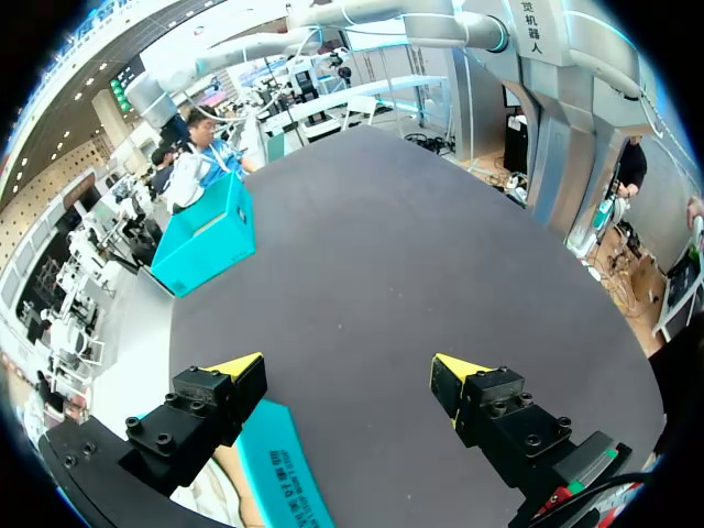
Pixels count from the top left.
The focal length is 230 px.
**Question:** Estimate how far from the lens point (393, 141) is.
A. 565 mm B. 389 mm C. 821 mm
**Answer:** C. 821 mm

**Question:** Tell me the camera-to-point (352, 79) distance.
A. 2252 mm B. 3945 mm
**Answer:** B. 3945 mm

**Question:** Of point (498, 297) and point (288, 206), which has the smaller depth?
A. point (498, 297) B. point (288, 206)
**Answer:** A. point (498, 297)

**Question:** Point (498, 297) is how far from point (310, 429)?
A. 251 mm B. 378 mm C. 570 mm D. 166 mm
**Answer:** B. 378 mm

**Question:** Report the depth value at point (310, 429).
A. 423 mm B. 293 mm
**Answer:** B. 293 mm

